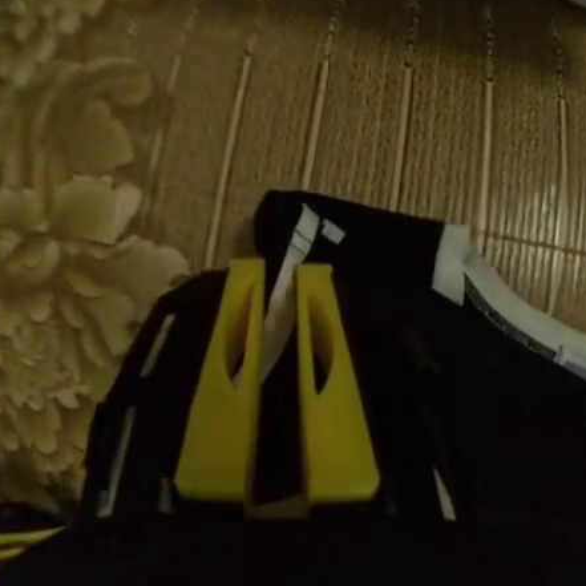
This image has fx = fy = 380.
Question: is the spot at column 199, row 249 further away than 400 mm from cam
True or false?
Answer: False.

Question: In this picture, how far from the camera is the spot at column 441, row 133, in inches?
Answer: 11 in.

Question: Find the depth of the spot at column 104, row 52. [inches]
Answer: 12 in.

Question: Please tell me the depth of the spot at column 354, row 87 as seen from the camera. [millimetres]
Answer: 278 mm.

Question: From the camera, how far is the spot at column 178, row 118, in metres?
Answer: 0.30 m.

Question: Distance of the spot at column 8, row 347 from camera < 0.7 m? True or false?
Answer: True.

